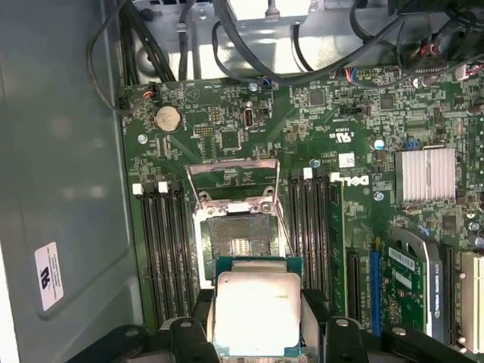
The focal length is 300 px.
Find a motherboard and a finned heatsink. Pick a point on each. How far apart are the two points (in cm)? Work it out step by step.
Motherboard: at (349, 178), depth ≈ 25.7 cm
Finned heatsink: at (426, 172), depth ≈ 24.8 cm
Difference across the image ≈ 6.2 cm
Depth difference = 25.7 - 24.8 = 0.9 cm
Straight-line distance = √(difference across the image² + depth difference²) = √(6.2² + 0.9²) = 6.3 cm
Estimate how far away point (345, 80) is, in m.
0.249
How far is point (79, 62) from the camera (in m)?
0.195
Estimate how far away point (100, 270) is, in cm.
20.2
